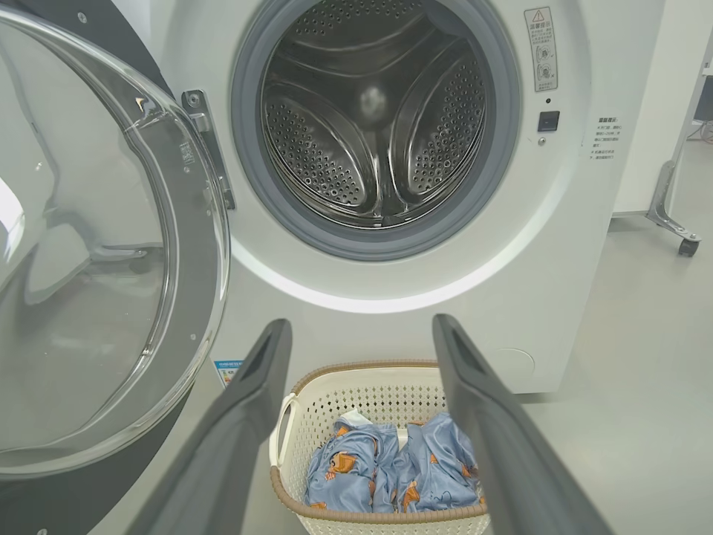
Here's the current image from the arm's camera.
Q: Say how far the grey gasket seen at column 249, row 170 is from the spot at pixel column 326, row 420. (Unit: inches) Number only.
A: 15.6
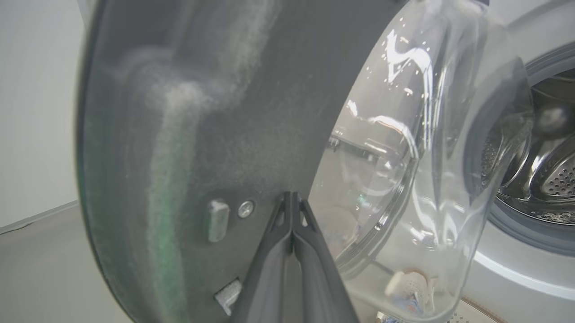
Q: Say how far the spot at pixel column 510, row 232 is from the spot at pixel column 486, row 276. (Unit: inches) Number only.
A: 4.2
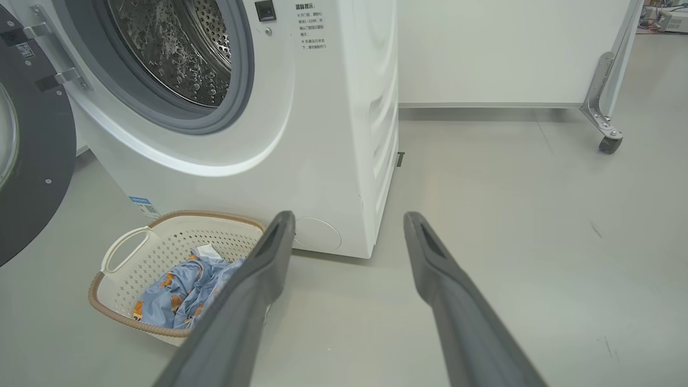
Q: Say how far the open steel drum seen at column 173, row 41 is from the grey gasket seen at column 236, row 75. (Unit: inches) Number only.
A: 14.3
